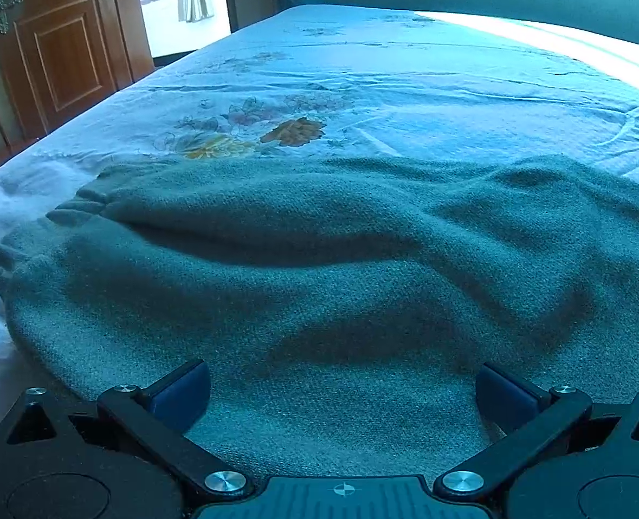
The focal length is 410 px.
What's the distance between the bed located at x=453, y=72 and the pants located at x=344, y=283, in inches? 15.9 in.
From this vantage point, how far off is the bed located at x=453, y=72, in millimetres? 453 mm.
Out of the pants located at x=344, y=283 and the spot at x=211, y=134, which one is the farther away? The spot at x=211, y=134.
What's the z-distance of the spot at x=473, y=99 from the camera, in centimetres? 37.9 cm.
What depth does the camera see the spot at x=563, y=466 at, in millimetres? 57 mm.
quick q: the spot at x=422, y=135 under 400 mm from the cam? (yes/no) Yes.
